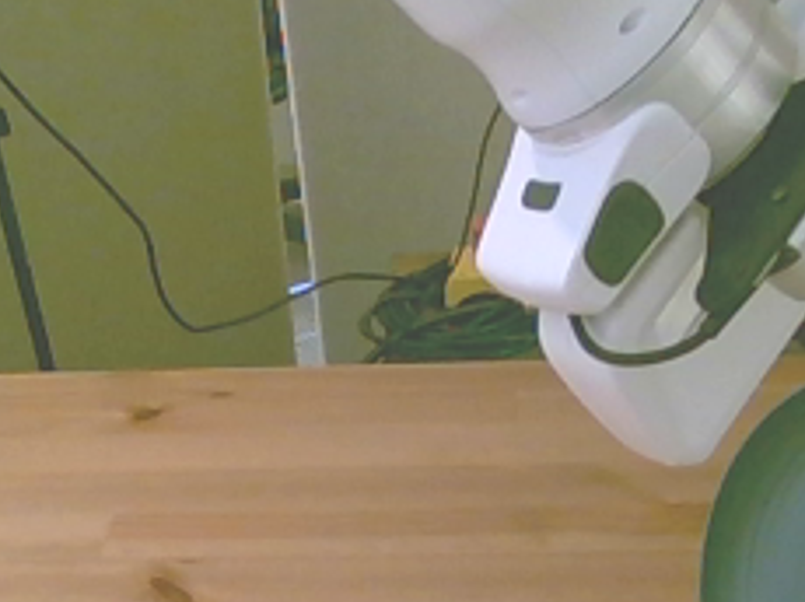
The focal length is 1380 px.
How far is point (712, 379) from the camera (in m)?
0.487
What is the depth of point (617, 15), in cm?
41.2
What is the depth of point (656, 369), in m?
0.476
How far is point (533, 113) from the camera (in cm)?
44.1
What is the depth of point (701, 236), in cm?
47.4
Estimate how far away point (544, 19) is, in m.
0.411
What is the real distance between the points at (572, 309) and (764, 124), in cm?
8.5
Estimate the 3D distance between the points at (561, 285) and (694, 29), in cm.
8.7
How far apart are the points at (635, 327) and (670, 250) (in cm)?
2.9
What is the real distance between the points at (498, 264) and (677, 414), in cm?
8.2
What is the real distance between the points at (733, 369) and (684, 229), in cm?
6.2
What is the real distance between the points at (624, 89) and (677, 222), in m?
0.051
